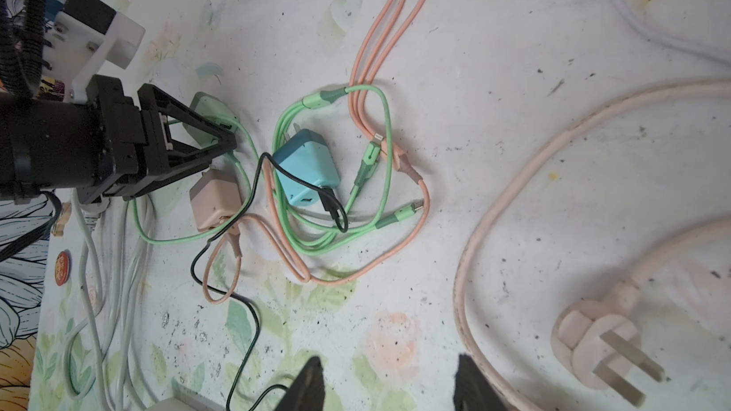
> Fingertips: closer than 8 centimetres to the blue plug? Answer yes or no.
no
